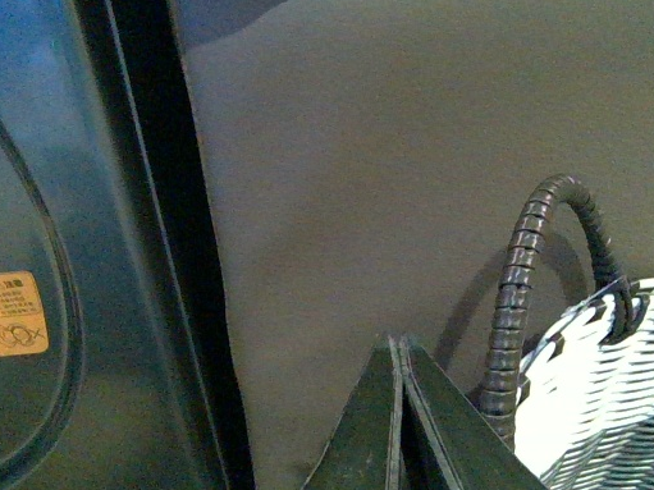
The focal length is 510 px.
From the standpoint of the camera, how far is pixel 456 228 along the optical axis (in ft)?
0.892

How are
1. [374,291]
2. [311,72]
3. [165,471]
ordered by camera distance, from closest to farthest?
[311,72], [374,291], [165,471]

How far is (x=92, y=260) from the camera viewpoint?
0.909 ft

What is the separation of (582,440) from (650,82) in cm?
22.3

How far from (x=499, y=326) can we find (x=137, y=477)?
31.6cm

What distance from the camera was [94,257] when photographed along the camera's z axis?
10.89 inches

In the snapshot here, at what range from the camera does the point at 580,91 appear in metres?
0.232

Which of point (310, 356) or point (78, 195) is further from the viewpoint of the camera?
point (310, 356)

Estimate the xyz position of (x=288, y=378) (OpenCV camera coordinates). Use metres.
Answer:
(-0.025, 0.088, 0.340)

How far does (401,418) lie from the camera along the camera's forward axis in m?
0.077

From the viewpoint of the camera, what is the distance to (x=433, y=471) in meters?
0.071

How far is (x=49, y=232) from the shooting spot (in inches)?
10.64

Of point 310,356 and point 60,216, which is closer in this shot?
point 60,216

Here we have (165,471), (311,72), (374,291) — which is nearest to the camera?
(311,72)

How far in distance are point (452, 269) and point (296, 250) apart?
88 millimetres

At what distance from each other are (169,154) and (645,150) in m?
0.246

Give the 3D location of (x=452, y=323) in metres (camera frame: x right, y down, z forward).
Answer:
(0.075, 0.047, 0.305)

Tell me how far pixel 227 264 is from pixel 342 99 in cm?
11.9

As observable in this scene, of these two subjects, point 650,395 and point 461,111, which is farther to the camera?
point 650,395

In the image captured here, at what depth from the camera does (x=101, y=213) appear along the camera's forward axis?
0.261 m

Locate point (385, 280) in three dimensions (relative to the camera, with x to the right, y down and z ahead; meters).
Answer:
(0.034, 0.020, 0.292)

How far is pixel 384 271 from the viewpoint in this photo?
28.9 centimetres
